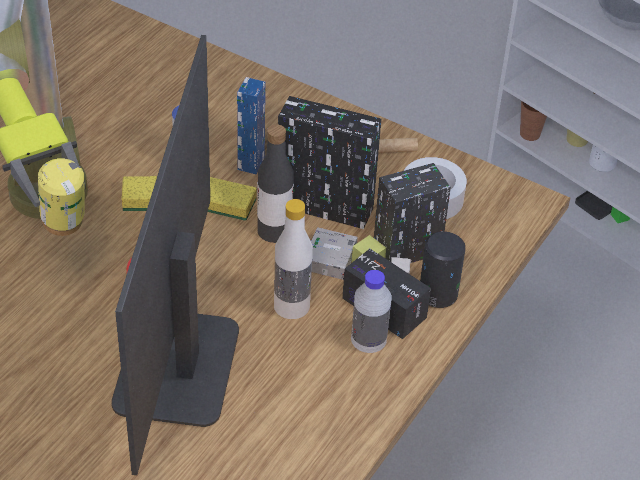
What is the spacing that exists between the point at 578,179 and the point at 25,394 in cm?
168.5

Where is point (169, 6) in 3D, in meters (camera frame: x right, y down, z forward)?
(-0.438, -0.680, 4.082)

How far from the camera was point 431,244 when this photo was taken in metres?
2.26

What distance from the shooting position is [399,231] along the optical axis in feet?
7.64

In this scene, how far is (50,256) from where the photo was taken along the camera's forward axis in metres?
2.38

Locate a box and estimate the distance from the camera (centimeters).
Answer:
(331, 252), 237.2 centimeters

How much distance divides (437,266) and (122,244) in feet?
1.80

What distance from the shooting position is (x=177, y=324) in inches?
82.85

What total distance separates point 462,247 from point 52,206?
0.67 meters

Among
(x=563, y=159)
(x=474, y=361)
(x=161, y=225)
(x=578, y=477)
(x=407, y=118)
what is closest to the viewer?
(x=161, y=225)

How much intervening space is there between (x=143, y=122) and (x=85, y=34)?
0.30m

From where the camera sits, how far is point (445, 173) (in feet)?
8.24

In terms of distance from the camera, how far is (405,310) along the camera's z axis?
87.79 inches

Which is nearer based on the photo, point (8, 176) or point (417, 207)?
point (417, 207)

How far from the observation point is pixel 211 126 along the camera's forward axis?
2.63 metres

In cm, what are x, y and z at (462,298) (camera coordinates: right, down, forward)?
(23.9, 9.8, 234.9)

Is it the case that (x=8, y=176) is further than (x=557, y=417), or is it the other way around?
(x=557, y=417)

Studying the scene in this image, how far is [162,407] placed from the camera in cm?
215.3

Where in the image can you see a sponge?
[231,199]
